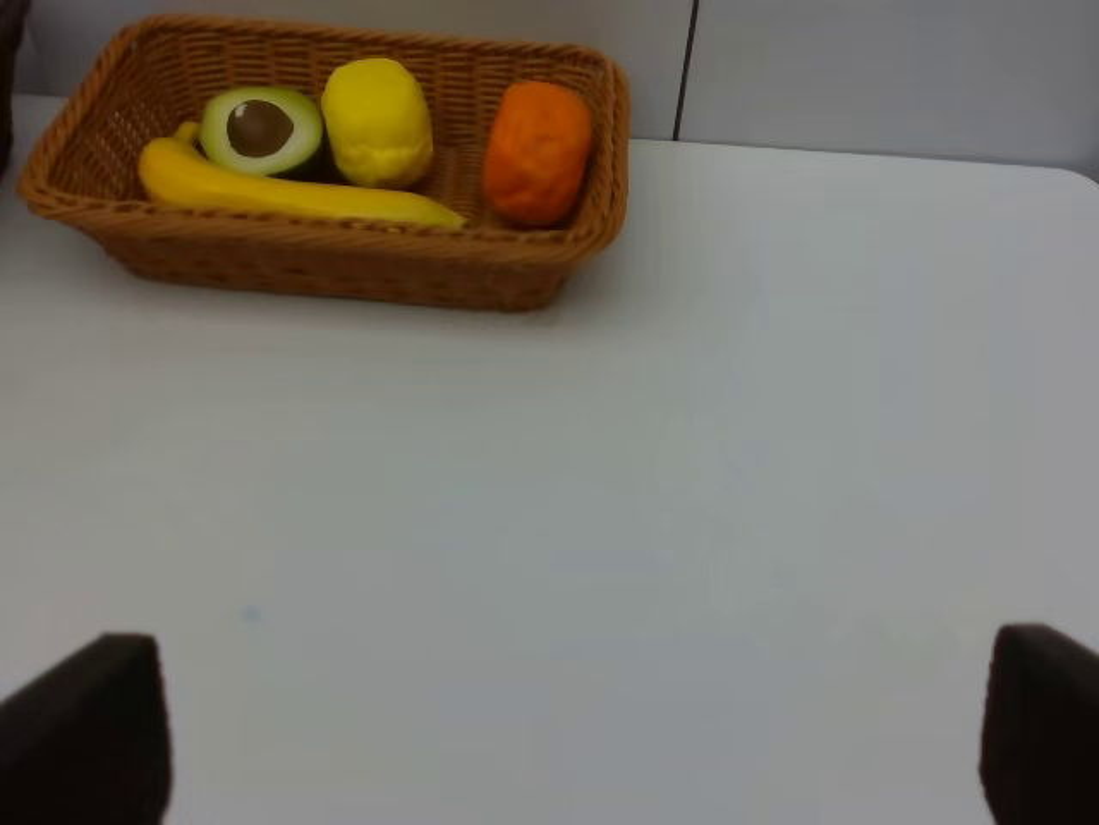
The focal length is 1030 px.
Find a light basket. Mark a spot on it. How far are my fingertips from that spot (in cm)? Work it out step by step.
Where the fingertips would meet: pixel (589, 684), depth ≈ 12.0 cm
Light basket: pixel (327, 265), depth ≈ 52.3 cm
Forward = object depth − fingertip depth = 52.3 − 12.0 = 40.3 cm
Right of the fingertips ≈ -11.7 cm
Down from the fingertips ≈ -10.8 cm
Distance = √(forward² + right² + down²) = √(40.3² + (-11.7)² + (-10.8)²) = 43.3 cm
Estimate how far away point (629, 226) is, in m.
0.62
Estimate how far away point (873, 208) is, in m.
0.64
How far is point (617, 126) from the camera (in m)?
0.57
